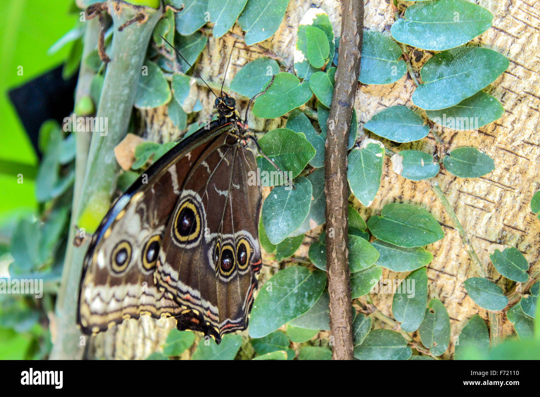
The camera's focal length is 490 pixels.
Question: how wide would u say the butterfly is
Use a full sentence.
Answer: Side to side, the width of the butterfly is about 0.052 m.

Question: how wide would u say the oval green leaf near (457, 76) is
Use a full sentence.
Answer: Side to side, the width of the oval green leaf near (457, 76) is about 0.014 m.

Question: How long is the butterfly from one end to the other? Use a full sentence.
Answer: The true length of the butterfly, not its pixel size, is 0.098 m.

Question: Which lies at the greater depth: the oval green leaf near (457, 76) or the butterfly? Use a full sentence.
Answer: Between the oval green leaf near (457, 76) and the butterfly, the more distant from the lens is the butterfly.

Question: Next: overall length of the oval green leaf near (457, 76). Use a full sentence.
Answer: The longest measurement of the oval green leaf near (457, 76) is around 0.028 m.

